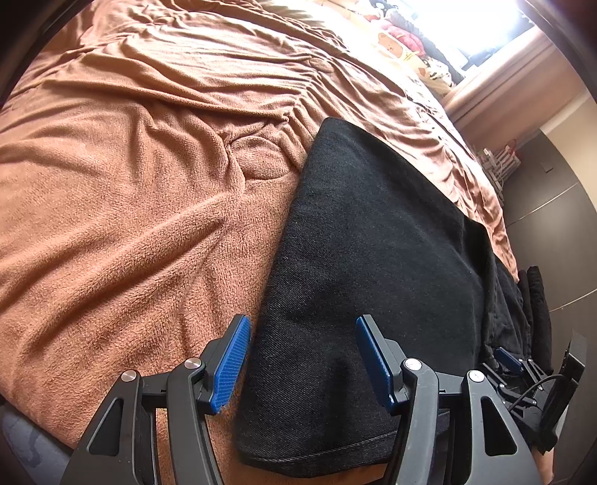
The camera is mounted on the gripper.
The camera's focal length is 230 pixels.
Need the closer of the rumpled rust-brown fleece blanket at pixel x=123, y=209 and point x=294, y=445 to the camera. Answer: Point x=294, y=445.
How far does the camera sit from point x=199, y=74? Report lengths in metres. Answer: 0.195 m.
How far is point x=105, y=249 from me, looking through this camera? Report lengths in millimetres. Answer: 97 mm.
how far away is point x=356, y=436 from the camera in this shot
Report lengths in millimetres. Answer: 94 mm.
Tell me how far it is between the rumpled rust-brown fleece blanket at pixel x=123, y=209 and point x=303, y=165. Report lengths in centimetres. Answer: 15.0 cm.
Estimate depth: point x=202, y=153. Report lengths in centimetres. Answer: 15.3 cm.
